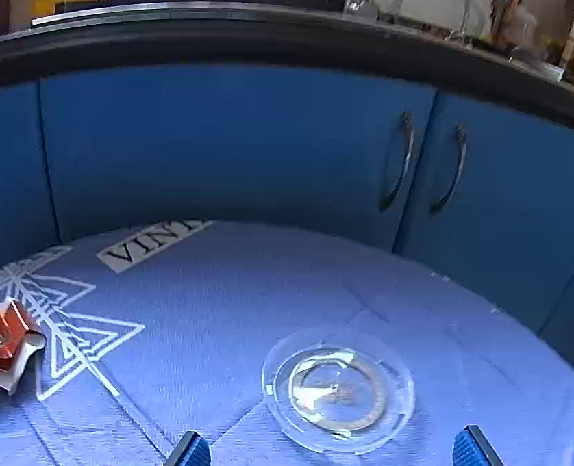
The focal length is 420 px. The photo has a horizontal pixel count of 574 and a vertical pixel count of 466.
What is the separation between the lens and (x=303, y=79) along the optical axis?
1.188 feet

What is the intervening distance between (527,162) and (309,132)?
0.275 meters

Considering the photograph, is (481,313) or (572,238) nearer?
(481,313)

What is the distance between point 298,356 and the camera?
25.6 centimetres

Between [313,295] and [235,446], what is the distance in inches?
5.40

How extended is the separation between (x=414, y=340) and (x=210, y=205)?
0.759 feet

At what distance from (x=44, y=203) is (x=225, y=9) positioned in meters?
0.244

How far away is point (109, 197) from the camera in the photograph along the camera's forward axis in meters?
0.378

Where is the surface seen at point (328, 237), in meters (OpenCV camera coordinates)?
(0.037, 0.004, 0.380)

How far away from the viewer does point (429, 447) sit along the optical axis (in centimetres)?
20.3

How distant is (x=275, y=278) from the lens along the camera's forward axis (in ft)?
1.050

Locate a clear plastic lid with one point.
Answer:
(339, 387)

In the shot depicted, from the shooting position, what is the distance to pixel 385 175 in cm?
43.1

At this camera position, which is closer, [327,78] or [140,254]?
[140,254]

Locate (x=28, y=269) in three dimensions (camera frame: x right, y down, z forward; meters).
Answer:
(-0.215, 0.018, 0.303)

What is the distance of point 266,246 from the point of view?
357 mm

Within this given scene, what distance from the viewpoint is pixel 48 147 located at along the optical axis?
337mm

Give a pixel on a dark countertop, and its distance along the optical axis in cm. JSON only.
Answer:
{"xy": [195, 38], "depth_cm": 32.4}

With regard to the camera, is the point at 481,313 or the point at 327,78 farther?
the point at 327,78
